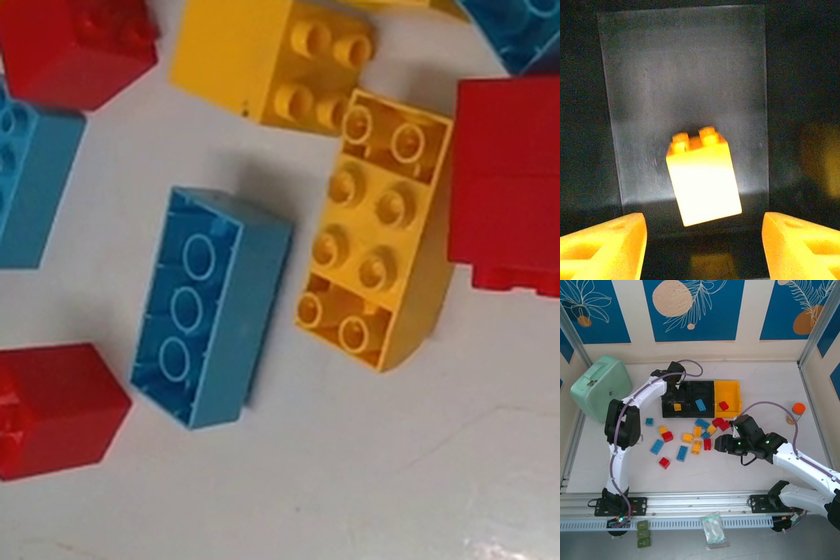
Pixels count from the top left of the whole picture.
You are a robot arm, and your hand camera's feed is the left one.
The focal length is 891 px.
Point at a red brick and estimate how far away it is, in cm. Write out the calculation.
Position in the image: (549, 181)
Edge pixels: (546, 294), (555, 75)
Size in pixels = sqrt((555 - 546)^2 + (294 - 75)^2) = 219 px
Actual size ≈ 4.3 cm
Depth = focal length * actual size / size in pixels = 891 * 4.3 / 219 = 17.5 cm
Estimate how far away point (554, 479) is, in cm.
21.5
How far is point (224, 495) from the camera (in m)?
0.286
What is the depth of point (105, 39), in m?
0.272
